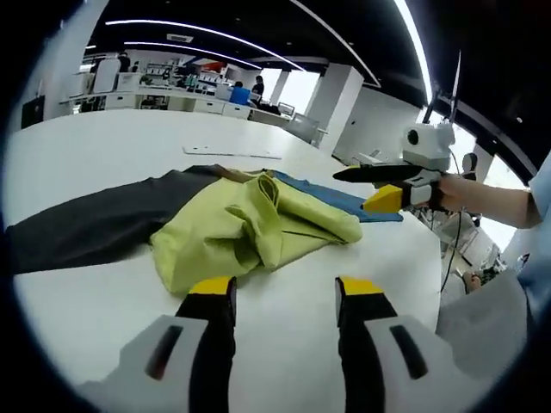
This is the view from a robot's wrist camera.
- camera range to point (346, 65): 329.4 centimetres.
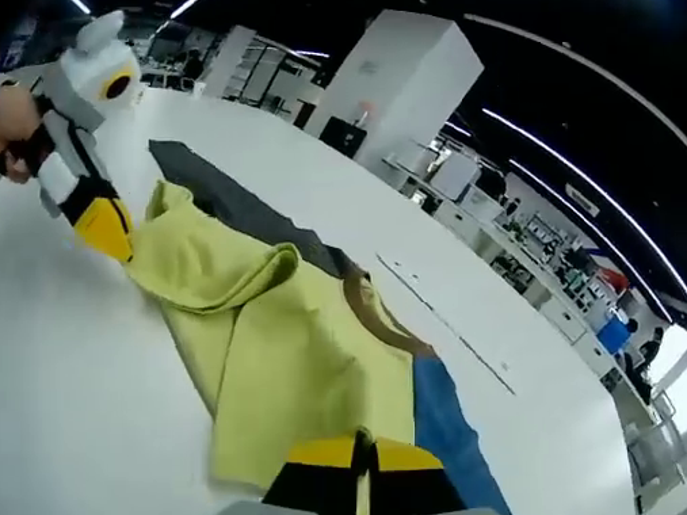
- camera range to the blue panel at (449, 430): 19.4 centimetres.
